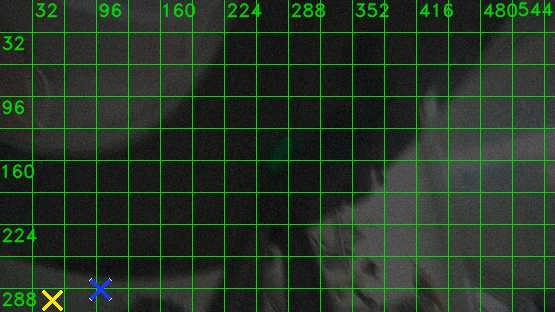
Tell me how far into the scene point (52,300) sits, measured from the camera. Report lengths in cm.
Roughly 42.3 cm.
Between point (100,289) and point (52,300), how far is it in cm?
I get 12.1 cm.
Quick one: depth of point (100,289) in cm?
Maybe 53.5 cm.
